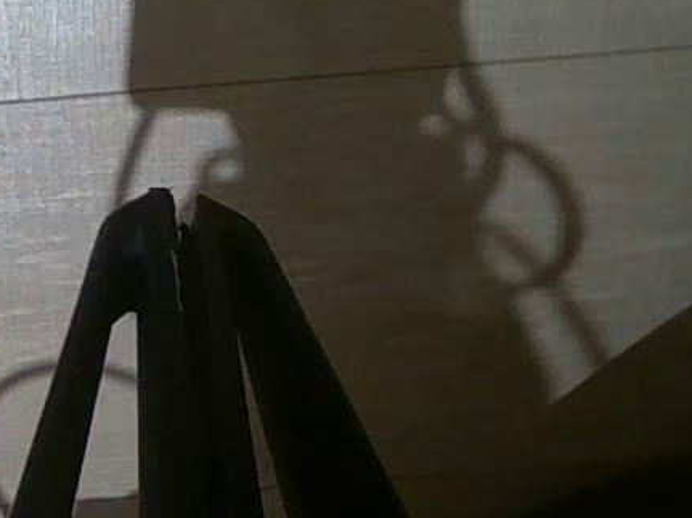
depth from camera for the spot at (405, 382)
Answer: Maybe 49.5 cm.
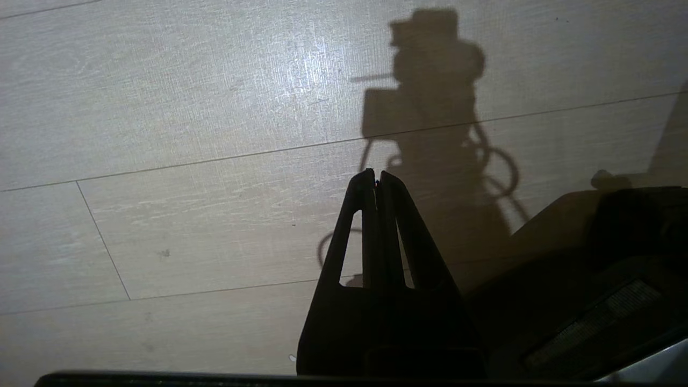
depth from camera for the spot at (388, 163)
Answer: Maybe 44.0 cm.
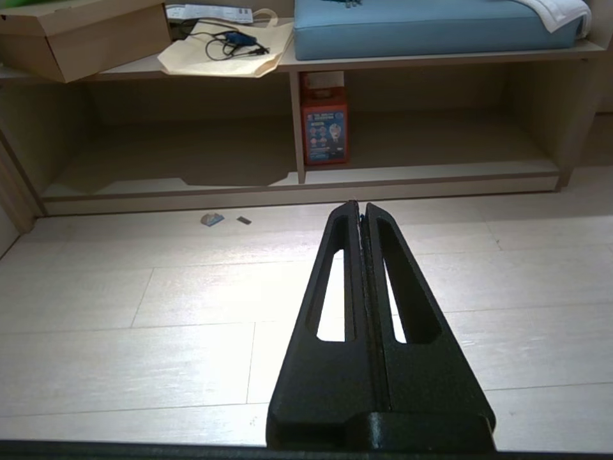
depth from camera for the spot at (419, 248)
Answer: Maybe 109.8 cm.
